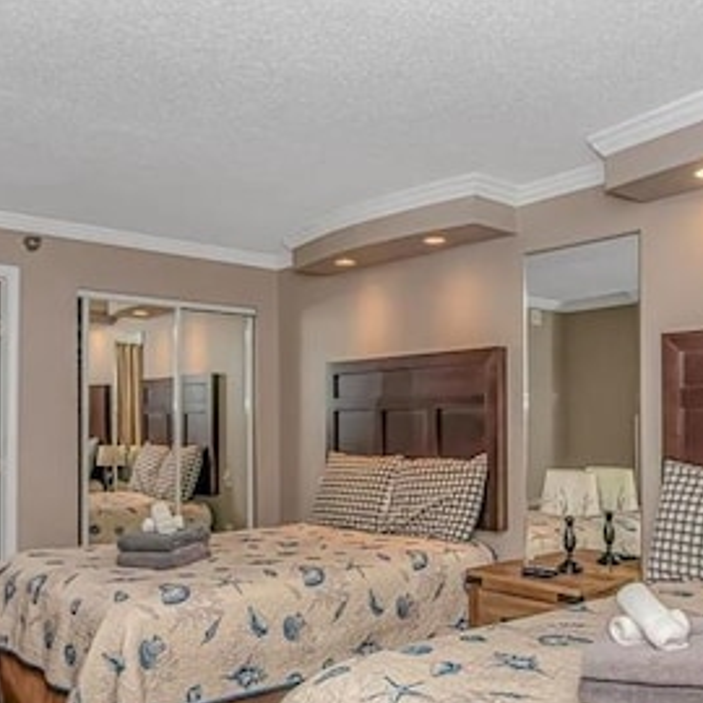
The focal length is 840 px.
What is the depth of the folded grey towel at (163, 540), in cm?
348.4
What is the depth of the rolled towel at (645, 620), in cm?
177.1
